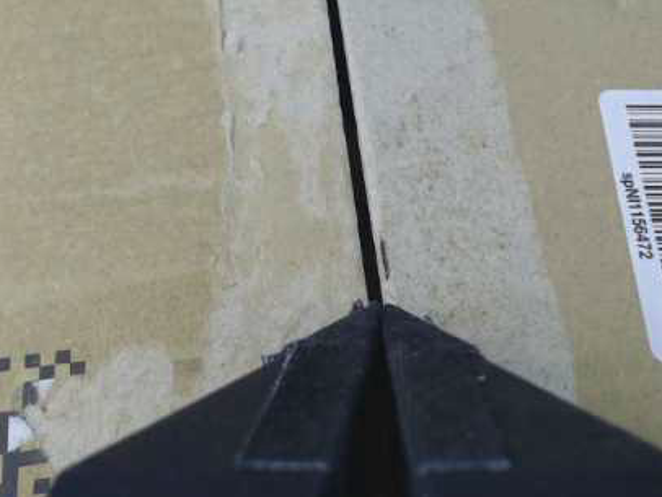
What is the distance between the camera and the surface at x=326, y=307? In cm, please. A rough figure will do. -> around 16 centimetres
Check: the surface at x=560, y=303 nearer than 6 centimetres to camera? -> no
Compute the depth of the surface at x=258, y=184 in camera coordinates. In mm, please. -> around 176 millimetres
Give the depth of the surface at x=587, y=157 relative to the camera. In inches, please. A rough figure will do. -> around 7 inches
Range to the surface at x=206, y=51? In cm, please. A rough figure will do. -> around 19 centimetres
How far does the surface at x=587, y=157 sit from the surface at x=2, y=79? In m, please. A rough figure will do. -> around 0.10 metres
